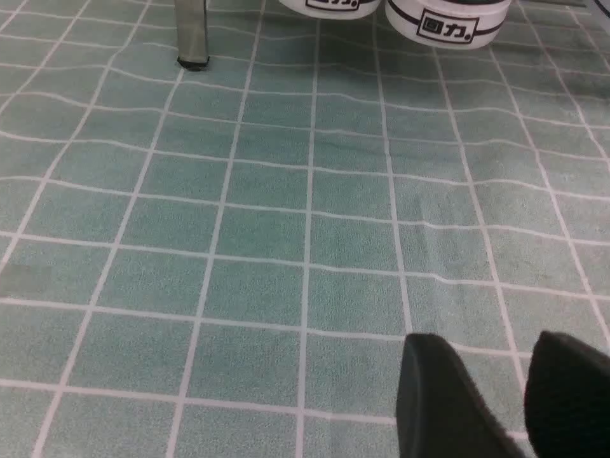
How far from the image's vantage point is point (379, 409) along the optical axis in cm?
23.6

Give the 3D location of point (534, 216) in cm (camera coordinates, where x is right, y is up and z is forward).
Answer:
(13.0, 0.7, 33.6)

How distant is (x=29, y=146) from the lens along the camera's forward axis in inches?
13.02

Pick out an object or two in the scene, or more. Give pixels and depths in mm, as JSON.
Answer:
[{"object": "shelf leg", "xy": [192, 32], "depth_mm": 394}]

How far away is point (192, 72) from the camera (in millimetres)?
407

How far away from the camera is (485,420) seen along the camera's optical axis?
0.291ft

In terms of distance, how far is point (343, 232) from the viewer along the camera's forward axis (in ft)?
1.017

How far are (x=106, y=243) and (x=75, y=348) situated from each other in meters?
0.063

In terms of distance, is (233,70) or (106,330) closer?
(106,330)

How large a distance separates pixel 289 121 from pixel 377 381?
195 millimetres

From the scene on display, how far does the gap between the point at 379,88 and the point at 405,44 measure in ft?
0.248

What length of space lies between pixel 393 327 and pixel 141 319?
0.115 meters

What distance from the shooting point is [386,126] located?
38.5cm

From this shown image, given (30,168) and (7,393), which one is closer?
(7,393)

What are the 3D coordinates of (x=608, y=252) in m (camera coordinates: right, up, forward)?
(0.163, -0.013, 0.322)

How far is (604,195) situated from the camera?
0.357m

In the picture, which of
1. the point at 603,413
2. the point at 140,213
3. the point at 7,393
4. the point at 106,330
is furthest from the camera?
the point at 140,213

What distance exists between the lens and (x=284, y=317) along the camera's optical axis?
265 mm
